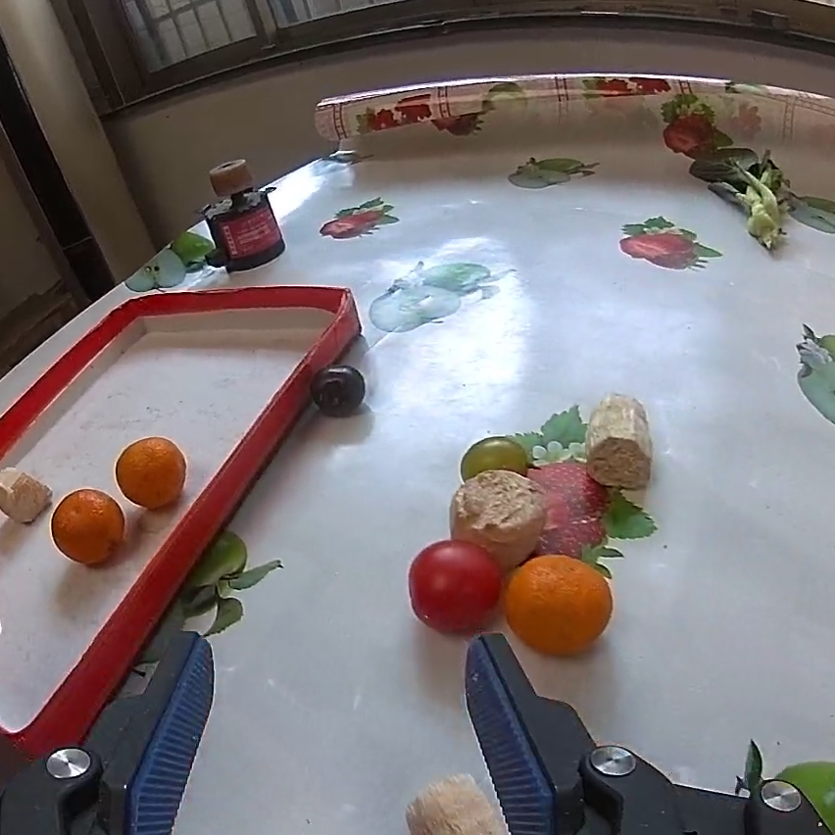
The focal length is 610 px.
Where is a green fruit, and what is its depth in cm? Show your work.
Location: (491, 455)
Edge pixels: (461, 460), (525, 452)
Size in pixels = √((525 - 461)² + (460 - 452)²) = 64 px
Actual size ≈ 2.7 cm
Depth = focal length × actual size / size in pixels = 610 × 2.7 / 64 = 25.7 cm
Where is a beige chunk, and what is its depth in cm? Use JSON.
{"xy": [458, 830], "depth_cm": 14.1}
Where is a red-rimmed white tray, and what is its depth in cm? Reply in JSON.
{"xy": [213, 370], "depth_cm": 37.5}
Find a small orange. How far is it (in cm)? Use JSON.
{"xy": [556, 596], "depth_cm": 17.7}
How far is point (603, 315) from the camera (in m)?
0.316
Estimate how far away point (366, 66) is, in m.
1.275
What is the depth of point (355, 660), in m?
0.213
